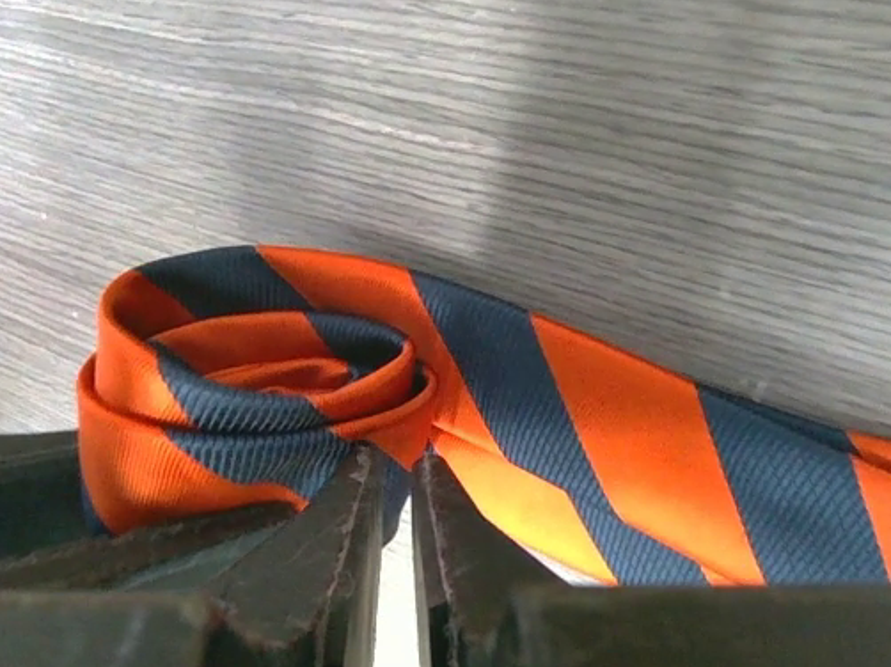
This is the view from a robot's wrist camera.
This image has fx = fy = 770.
[INFO] fingertip distance (the fabric near column 284, row 355) (centimetres): 3.1
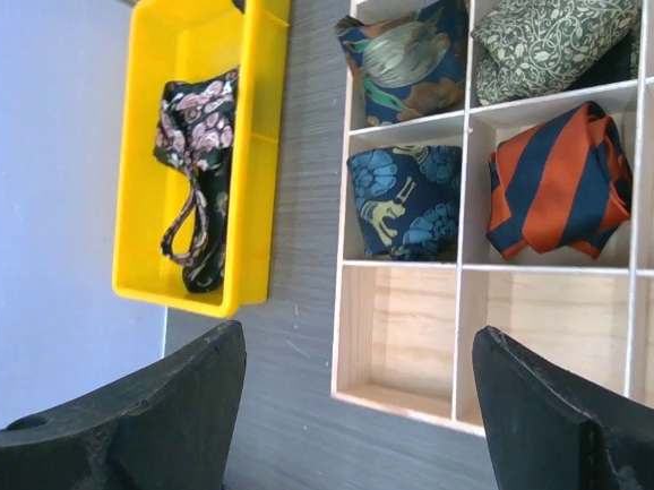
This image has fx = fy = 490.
[INFO] fingertip distance (the fabric near column 561, row 178) (centimetres): 19.8
